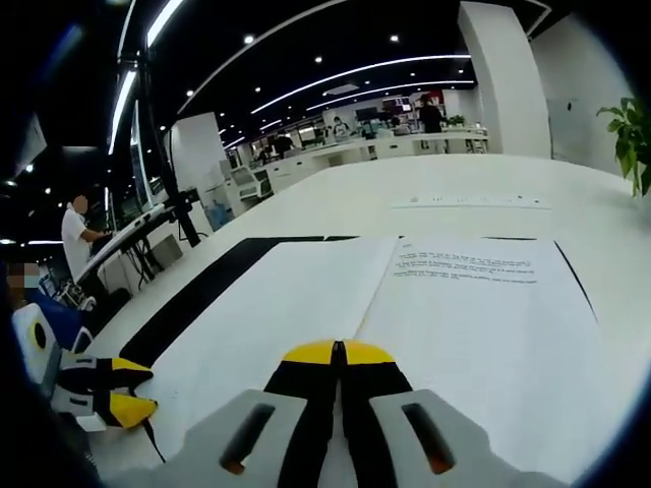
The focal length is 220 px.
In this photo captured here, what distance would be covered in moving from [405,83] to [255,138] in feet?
14.945

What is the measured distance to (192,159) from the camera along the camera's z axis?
3.454 m

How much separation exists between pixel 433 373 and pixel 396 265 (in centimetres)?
10.8

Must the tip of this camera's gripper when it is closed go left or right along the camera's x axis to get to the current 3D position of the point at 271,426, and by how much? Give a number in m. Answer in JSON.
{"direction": "left", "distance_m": 0.022}

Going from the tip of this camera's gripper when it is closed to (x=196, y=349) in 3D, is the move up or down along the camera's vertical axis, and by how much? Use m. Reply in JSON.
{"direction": "down", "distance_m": 0.032}

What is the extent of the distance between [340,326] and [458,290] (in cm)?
9.2

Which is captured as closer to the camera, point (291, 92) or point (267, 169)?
point (267, 169)

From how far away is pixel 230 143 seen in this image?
5.028 meters

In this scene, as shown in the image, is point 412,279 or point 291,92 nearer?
point 412,279

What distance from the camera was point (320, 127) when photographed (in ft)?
17.016

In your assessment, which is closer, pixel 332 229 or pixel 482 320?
pixel 482 320

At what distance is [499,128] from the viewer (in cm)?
152.6

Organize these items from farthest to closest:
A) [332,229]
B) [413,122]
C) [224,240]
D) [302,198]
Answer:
1. [413,122]
2. [302,198]
3. [224,240]
4. [332,229]

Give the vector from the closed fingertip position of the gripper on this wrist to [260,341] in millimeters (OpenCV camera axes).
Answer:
(-62, 10, 26)

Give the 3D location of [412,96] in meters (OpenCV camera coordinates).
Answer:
(2.271, -4.473, 4.762)

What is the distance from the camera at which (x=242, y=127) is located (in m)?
4.942

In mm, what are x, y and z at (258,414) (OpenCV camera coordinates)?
(-23, 50, 48)

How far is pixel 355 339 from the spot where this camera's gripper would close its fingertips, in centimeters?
1.2

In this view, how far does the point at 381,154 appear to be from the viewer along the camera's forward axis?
2.012 m

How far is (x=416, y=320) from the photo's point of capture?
0.424 feet

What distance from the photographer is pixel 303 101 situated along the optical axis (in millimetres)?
4887

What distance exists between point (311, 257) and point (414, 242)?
118 millimetres

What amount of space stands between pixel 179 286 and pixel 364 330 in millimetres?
320

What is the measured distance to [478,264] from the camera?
15.4 centimetres

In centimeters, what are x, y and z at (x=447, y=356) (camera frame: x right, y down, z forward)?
(6.4, 6.0, 9.9)

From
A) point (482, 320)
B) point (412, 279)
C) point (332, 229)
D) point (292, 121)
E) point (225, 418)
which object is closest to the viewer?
point (225, 418)

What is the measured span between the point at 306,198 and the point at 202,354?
17.73 inches
